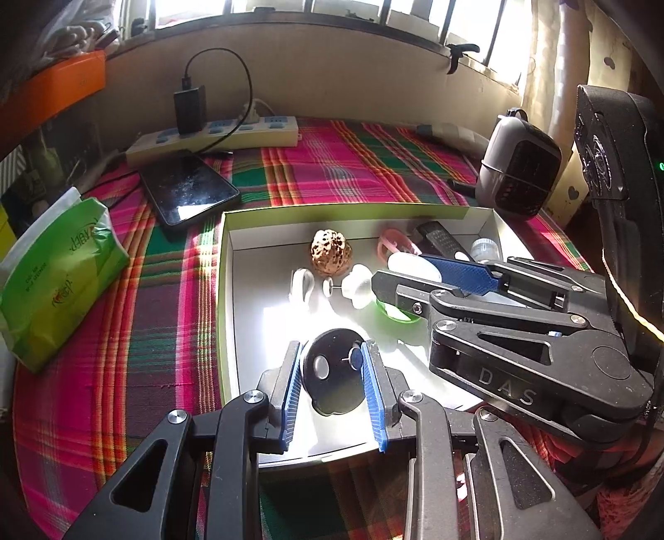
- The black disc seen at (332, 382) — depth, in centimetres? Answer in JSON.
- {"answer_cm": 10}
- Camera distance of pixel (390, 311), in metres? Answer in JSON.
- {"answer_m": 0.15}
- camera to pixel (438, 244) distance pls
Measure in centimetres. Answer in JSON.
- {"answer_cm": 18}
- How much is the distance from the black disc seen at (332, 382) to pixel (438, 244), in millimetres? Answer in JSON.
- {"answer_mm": 132}
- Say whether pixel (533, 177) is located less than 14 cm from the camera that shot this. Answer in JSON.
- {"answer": false}
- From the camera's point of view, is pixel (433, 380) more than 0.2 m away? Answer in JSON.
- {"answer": false}
